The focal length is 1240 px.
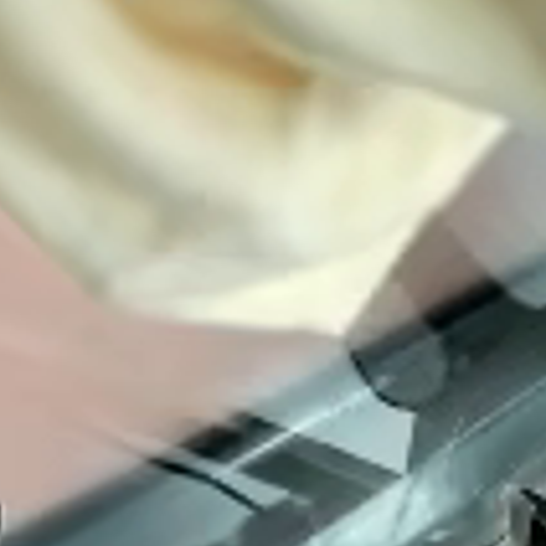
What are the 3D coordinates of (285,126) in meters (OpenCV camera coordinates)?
(0.003, -0.031, 0.266)

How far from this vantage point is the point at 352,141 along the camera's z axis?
29.0cm

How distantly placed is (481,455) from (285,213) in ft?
0.507

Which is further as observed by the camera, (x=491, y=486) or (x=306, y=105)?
(x=491, y=486)

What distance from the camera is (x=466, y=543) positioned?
43.3cm

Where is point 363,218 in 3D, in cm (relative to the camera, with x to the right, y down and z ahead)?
(2.2, -1.3, 31.0)

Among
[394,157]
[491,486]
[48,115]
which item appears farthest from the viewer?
[491,486]

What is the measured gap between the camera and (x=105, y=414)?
0.844 ft

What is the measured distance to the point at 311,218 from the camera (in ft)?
0.955

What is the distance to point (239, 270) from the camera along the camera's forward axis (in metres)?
0.276

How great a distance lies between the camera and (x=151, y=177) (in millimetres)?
238

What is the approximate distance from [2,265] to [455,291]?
7.49 inches

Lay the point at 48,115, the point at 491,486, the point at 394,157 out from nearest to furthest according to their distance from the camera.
the point at 48,115, the point at 394,157, the point at 491,486

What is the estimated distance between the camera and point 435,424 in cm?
36.7

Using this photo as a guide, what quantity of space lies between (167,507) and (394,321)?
0.305 feet

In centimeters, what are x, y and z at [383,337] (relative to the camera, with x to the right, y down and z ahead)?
(3.1, 1.8, 34.6)

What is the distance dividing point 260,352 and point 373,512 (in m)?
0.075

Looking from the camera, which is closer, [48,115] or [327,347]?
[48,115]

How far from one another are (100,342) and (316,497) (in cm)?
10.3

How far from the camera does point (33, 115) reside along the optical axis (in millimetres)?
208

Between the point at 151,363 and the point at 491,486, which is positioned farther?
the point at 491,486

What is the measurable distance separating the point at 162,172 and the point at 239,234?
3.6 cm

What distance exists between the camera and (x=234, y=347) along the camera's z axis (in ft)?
0.934
